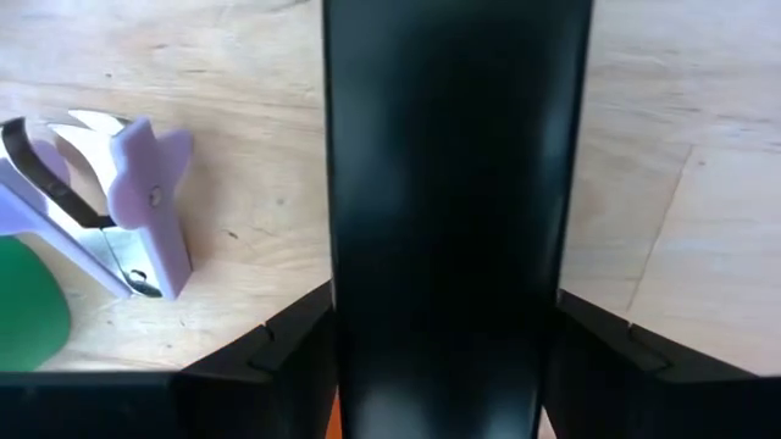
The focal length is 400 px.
Along the image's horizontal, which way should someone push the black metal stapler at (452,183) to move it toward the purple claw-shaped staple remover at (128,201), right or left?
Left.
Which direction word would guide someone correctly about where the purple claw-shaped staple remover at (128,201) is relative to the black metal stapler at (452,183), left or right?
Left.
